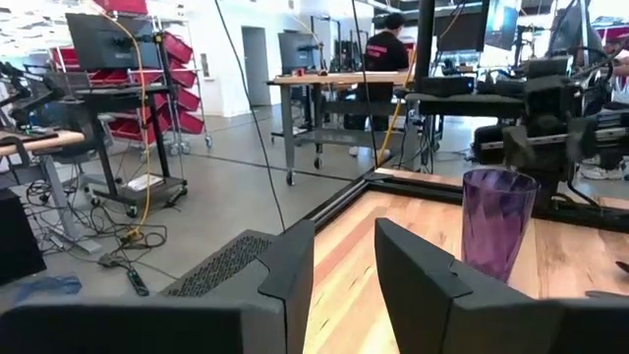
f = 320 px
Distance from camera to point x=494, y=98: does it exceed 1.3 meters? No
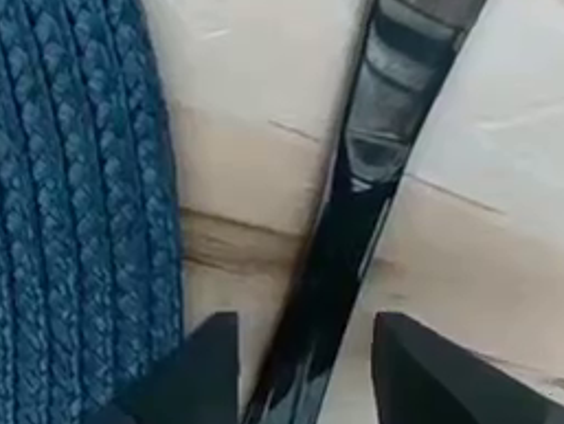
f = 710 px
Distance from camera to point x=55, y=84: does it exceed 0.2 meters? No
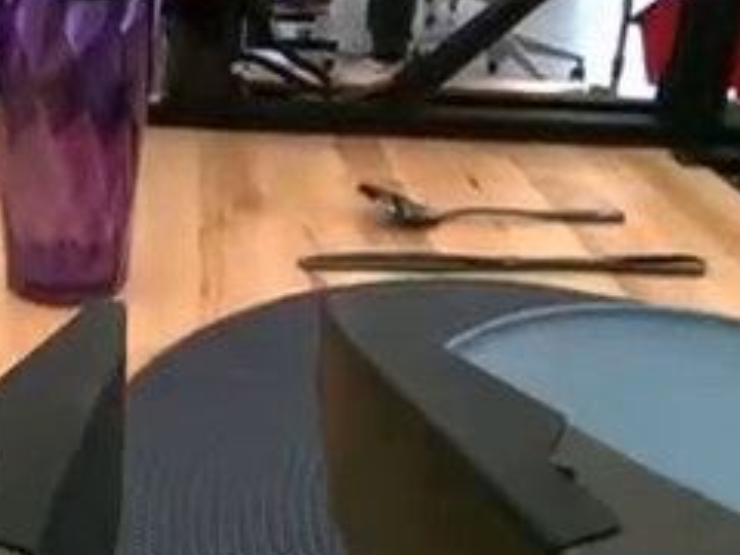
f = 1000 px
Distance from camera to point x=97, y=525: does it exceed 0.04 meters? Yes
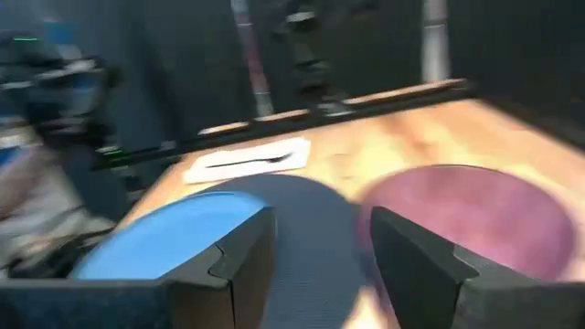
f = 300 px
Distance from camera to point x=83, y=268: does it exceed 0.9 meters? No
